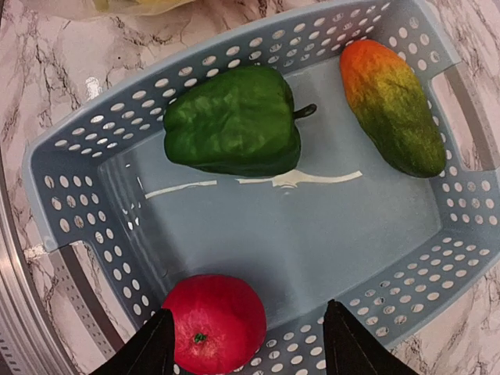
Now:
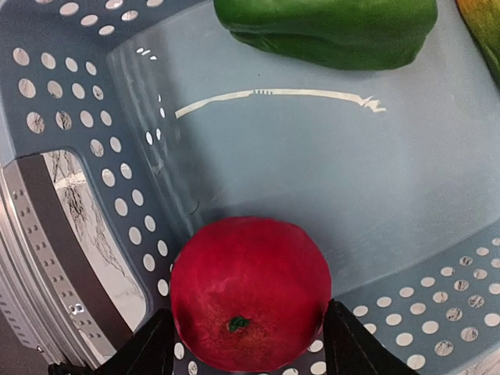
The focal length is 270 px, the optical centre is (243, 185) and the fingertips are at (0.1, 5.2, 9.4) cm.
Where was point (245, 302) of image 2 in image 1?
[202, 324]
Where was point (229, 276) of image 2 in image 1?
[192, 310]
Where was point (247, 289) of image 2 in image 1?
[203, 316]
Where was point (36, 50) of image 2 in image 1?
[56, 175]
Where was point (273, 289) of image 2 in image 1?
[220, 316]
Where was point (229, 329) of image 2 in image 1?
[194, 341]
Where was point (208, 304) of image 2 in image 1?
[181, 326]
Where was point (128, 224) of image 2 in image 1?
[122, 285]
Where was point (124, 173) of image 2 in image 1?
[117, 252]
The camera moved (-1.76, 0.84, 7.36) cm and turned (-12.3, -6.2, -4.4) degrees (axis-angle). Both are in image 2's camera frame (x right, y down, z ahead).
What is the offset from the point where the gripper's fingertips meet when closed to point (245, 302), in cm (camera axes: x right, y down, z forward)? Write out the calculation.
Match in image 1: (202, 324)
Lens distortion: too large to triangulate
Estimated depth: about 8.8 cm
Right of the camera: about 0.1 cm
Down from the camera: about 4.1 cm
Offset = (right, down, depth) - fingertips = (0.1, 4.1, 8.8) - (0.1, 5.2, 9.4) = (0.0, -1.1, -0.6) cm
Is that point where the fingertips would close? maybe
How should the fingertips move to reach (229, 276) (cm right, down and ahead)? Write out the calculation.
Match in image 1: (192, 310)
Lens distortion: too large to triangulate
Estimated depth: about 9.0 cm
Right of the camera: about -0.5 cm
Down from the camera: about 3.2 cm
Offset = (right, down, depth) - fingertips = (-0.5, 3.2, 9.0) - (0.1, 5.2, 9.4) = (-0.6, -2.0, -0.4) cm
Is that point where the fingertips would close? no
